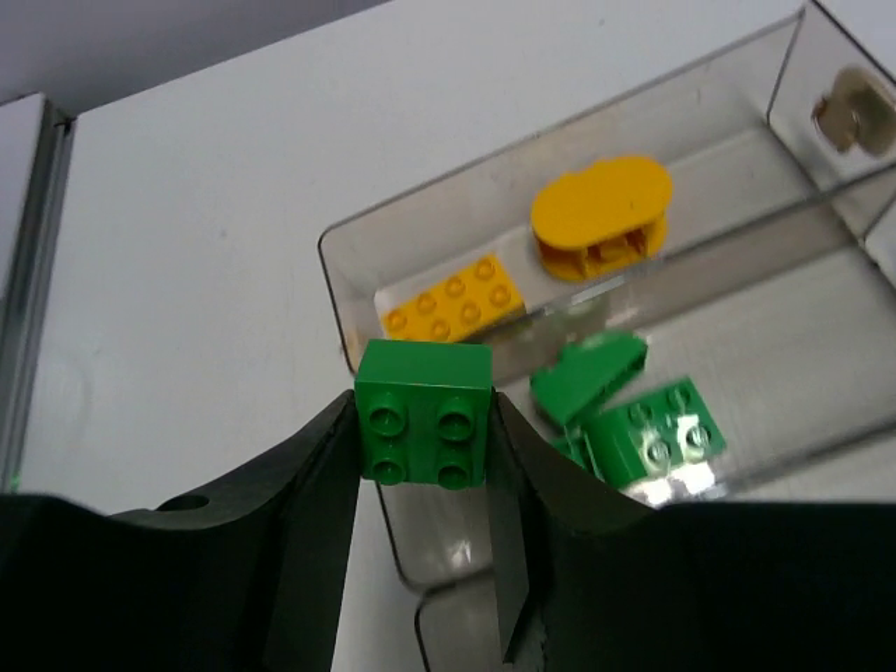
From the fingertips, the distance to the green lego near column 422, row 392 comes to 0.023 meters.
